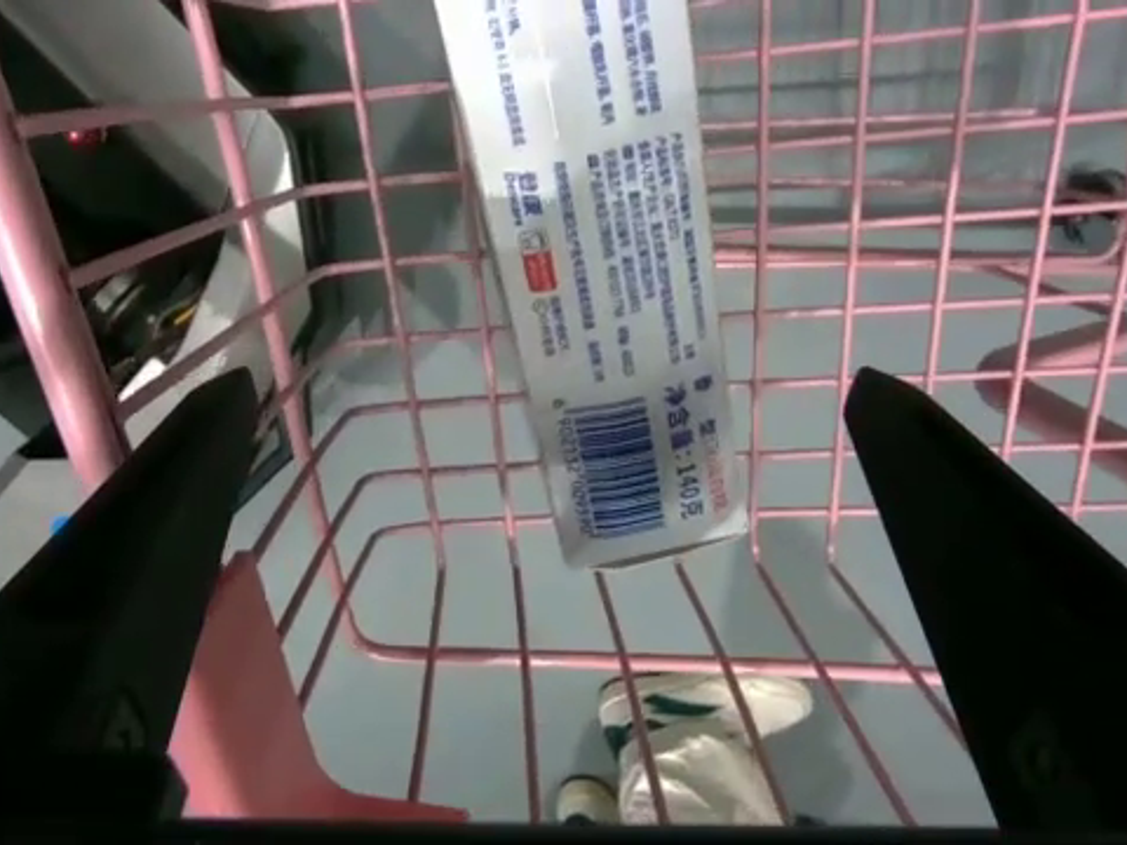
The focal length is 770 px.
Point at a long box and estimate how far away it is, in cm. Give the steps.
Pixel: (597, 259)
Opposite edges: (503, 289), (711, 244)
Size in pixels = √((711 - 503)² + (289 - 244)²) = 213 px
True size ≈ 4.0 cm
Distance = focal length · true size / size in pixels = 770 · 4.0 / 213 = 14.5 cm
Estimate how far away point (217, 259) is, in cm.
64.0
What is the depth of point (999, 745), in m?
0.086
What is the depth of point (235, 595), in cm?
14.2
